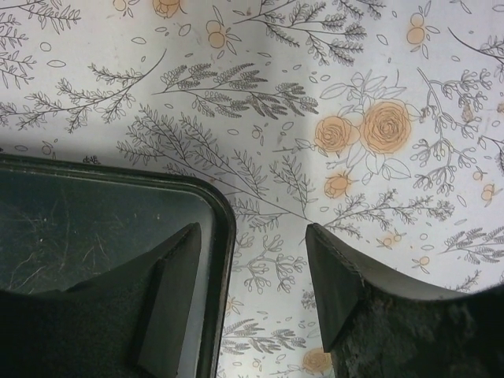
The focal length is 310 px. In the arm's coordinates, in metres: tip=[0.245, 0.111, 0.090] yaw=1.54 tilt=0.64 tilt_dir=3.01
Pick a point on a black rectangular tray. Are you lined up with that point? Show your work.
Black rectangular tray: pixel (75, 220)
Going straight down, the gripper lands at: (246, 190)
Offset right in the image ≈ -0.126 m
Offset up in the image ≈ -0.019 m
Image right, in the arm's axes = (cos(yaw), sin(yaw)) = (cos(1.54), sin(1.54)) = (0.031, 1.000)
Image up, in the arm's axes = (-sin(yaw), cos(yaw)) = (-1.000, 0.031)
Move = offset right · image right + offset up · image up = -0.126 · (0.031, 1.000) + (-0.019) · (-1.000, 0.031) = (0.015, -0.127) m
Goal = tip + move = (0.245, 0.111) + (0.015, -0.127) = (0.260, -0.016) m
Distance to move = √(0.015² + (-0.127)²) = 0.128 m
Lined up (within 0.02 m)? 0.128 ≥ 0.02, so no
